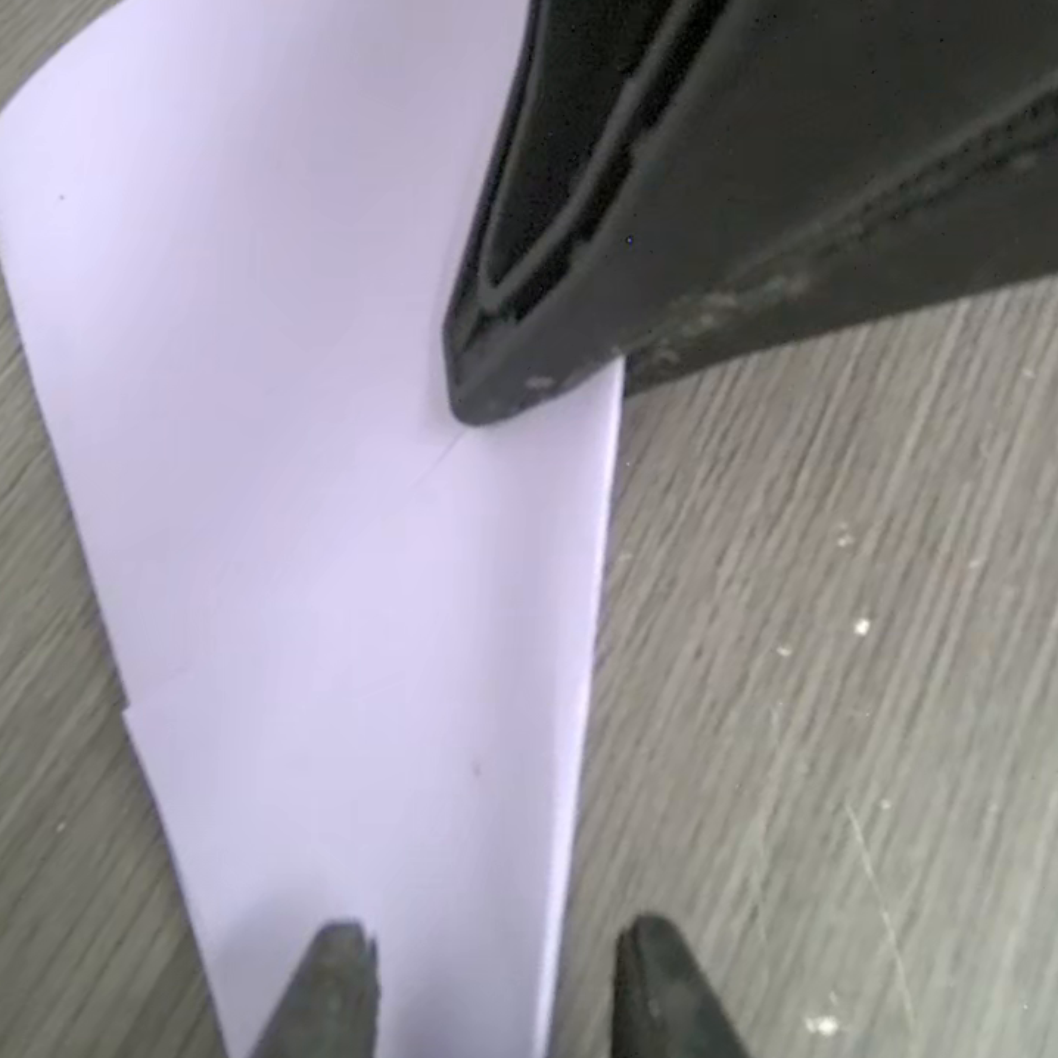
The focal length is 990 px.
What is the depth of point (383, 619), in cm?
14.1
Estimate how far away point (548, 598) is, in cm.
14.0
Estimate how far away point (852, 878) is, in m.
0.119
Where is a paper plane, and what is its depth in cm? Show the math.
Pixel: (341, 492)
Endpoints: (108, 635), (608, 530)
Size in pixels = sqrt((608 - 108)^2 + (635 - 530)^2) = 511 px
True size ≈ 7.5 cm
Distance = focal length * true size / size in pixels = 990 * 7.5 / 511 = 14.5 cm
